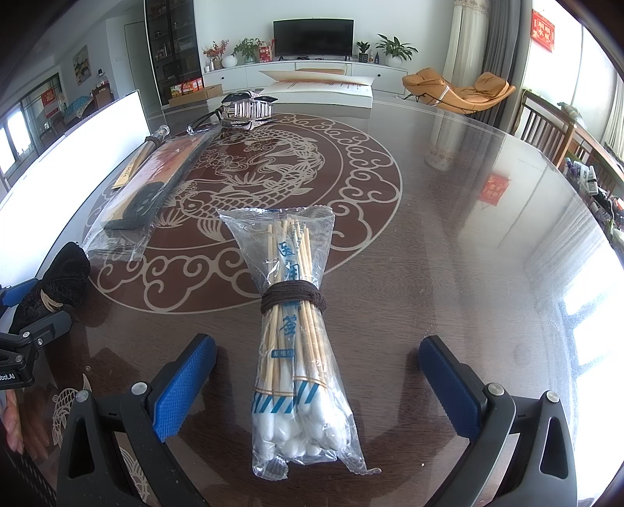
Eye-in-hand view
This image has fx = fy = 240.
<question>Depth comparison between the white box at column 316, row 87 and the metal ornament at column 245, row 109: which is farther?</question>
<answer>the white box</answer>
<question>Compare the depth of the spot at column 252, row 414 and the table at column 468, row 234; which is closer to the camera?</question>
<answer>the spot at column 252, row 414</answer>
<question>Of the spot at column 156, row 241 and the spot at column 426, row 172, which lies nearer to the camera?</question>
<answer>the spot at column 156, row 241</answer>
